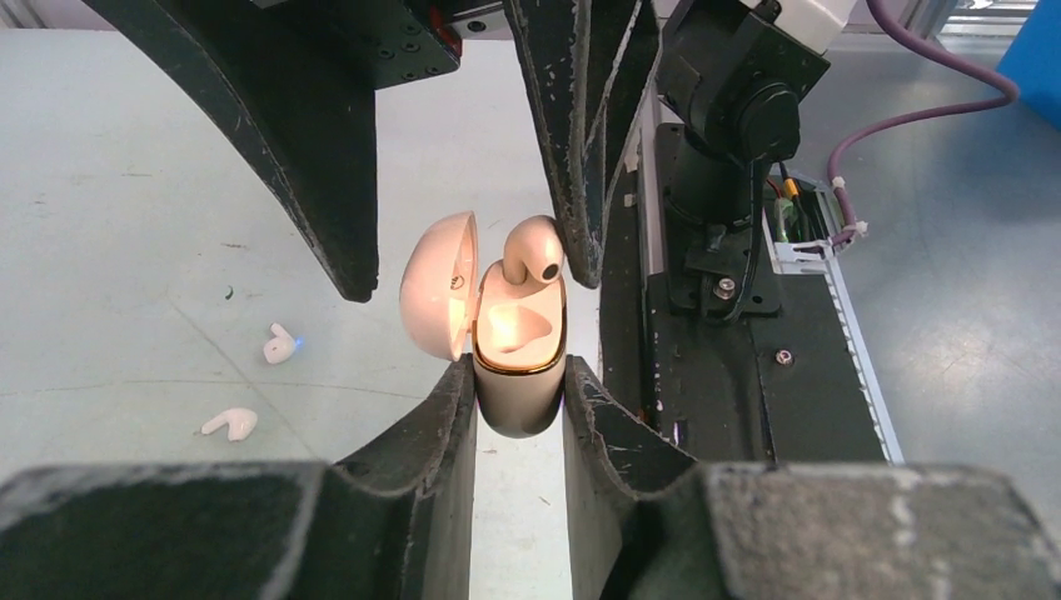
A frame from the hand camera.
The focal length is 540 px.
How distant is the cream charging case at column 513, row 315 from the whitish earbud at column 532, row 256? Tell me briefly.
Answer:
~18 millimetres
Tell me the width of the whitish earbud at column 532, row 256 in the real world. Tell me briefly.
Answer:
Probably around 15 millimetres.
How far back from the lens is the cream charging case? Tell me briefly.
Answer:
133 millimetres or so.
